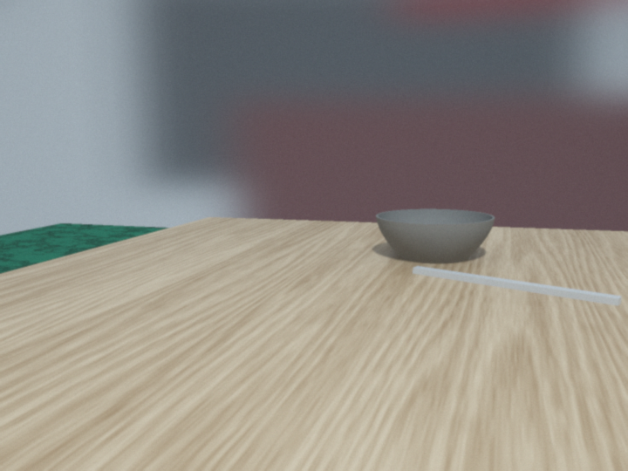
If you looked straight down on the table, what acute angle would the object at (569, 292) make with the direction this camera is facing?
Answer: About 50°
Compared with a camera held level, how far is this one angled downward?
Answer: About 9°
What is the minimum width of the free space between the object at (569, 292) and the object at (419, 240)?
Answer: About 0.030 m
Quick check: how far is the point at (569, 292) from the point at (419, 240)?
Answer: About 0.169 m
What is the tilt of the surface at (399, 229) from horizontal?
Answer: About 73°
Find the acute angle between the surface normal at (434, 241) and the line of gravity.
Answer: About 62°
